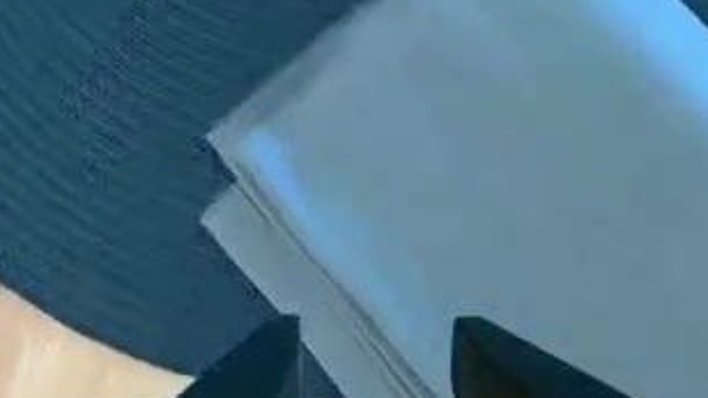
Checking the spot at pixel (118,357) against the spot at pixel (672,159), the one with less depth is the spot at pixel (672,159).
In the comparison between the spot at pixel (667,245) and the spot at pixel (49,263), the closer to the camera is the spot at pixel (667,245).
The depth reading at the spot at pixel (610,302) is 17.3 cm.
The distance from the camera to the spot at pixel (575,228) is 17.4 cm.
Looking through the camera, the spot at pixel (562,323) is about 17.6 cm away.
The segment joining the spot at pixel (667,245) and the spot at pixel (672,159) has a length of 1.9 cm.
